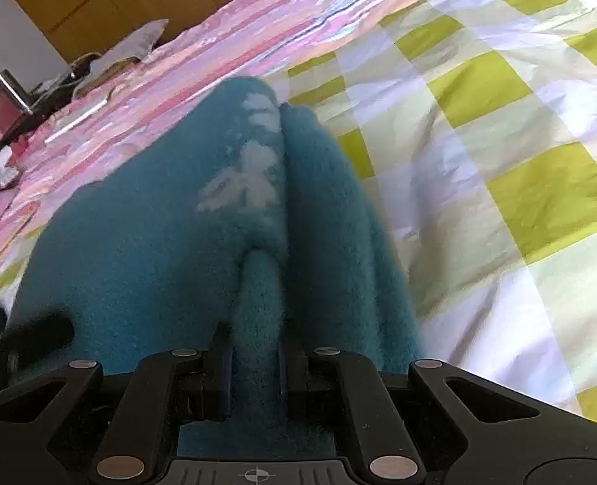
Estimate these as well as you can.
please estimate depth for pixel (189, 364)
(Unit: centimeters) Around 9.1 centimeters.
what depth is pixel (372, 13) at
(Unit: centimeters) Around 48.0 centimeters.
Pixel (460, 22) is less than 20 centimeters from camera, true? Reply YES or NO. NO.
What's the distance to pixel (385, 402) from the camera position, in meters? Around 0.075 meters.
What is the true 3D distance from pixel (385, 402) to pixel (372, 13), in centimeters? Around 50.1 centimeters.
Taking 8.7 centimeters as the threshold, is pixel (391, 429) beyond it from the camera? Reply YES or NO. NO.
